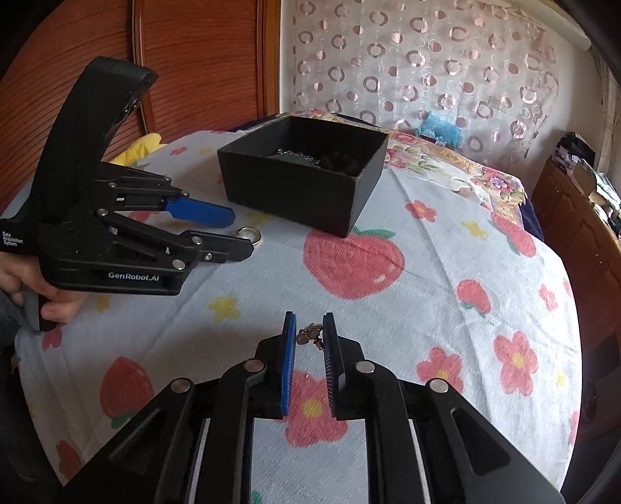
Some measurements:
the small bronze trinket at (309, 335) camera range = 0.124 m
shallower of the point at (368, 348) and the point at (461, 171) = the point at (368, 348)
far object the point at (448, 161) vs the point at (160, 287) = the point at (448, 161)
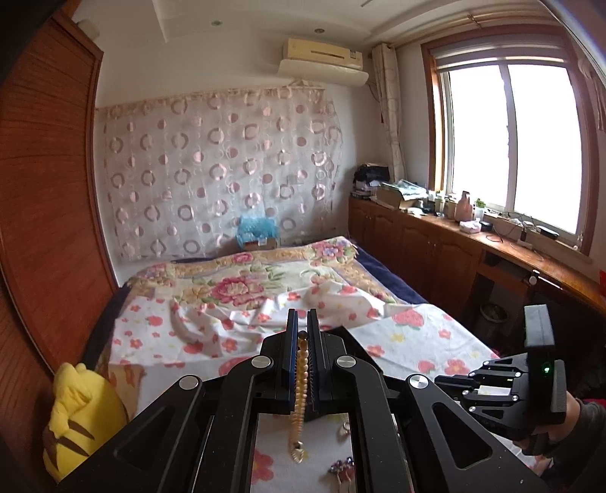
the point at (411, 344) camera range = 0.415 m
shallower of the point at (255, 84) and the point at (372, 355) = the point at (372, 355)
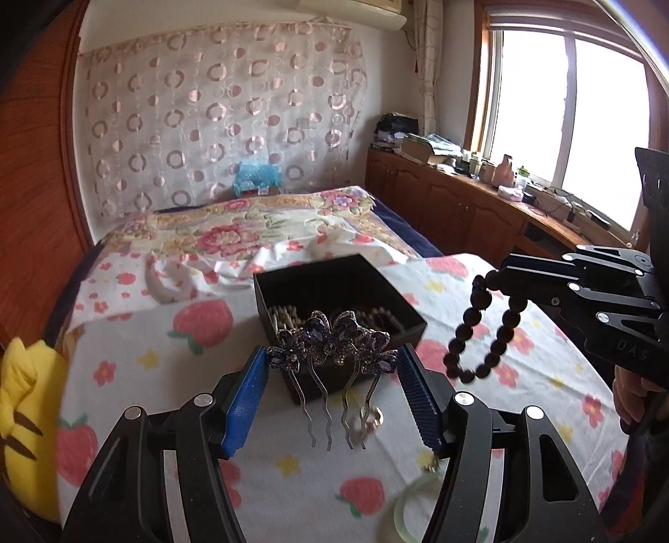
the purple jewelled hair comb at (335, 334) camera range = 0.115 m
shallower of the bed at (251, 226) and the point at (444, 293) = the point at (444, 293)
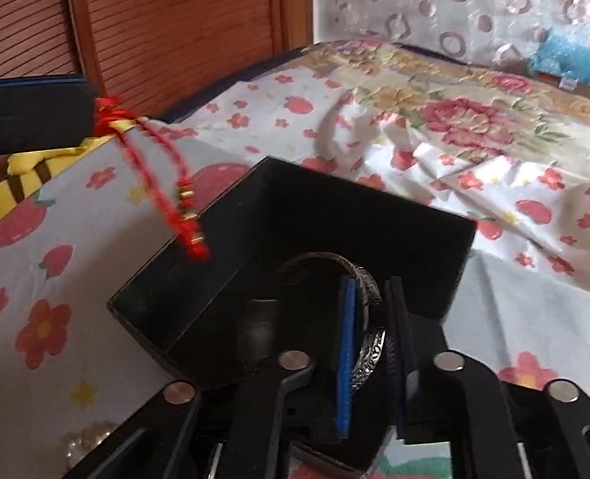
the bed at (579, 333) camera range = 0.163 m
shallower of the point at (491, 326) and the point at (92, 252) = the point at (491, 326)
